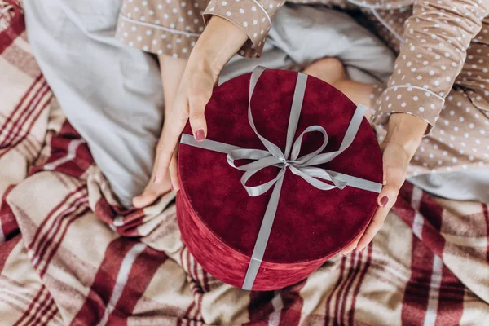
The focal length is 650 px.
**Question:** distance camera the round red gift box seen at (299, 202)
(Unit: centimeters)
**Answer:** Close to 75.4 cm.

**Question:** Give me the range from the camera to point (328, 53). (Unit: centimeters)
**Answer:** Approximately 100.7 cm.

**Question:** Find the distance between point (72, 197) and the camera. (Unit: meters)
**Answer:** Maybe 0.979 m.

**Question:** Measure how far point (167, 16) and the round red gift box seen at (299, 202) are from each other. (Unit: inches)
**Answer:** I get 13.9 in.

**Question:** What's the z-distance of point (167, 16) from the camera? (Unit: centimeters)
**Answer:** I'd estimate 92.8 cm.

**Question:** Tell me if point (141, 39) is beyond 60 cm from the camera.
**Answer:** yes

